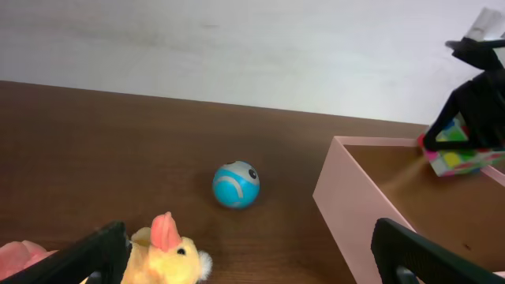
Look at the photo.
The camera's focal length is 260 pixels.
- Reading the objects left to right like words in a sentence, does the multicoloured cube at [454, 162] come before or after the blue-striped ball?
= after
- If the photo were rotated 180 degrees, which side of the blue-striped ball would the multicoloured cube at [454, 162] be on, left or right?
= left
